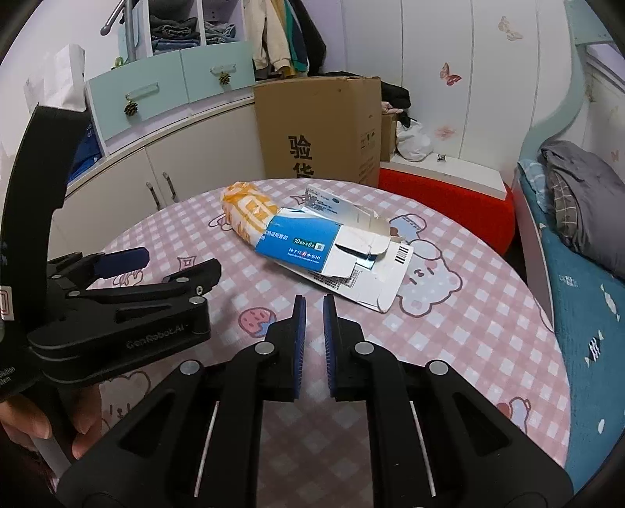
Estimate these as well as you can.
What's the distance from my viewpoint to the surface at <157, 179> in m?
about 0.663 metres
farther from camera: the surface at <227, 163> than the surface at <245, 373>?
yes
Okay, how far behind the surface at <224, 158> does the surface at <427, 192> sit in m?
about 0.177 metres
the depth at the surface at <359, 403> in m?
about 0.119 metres
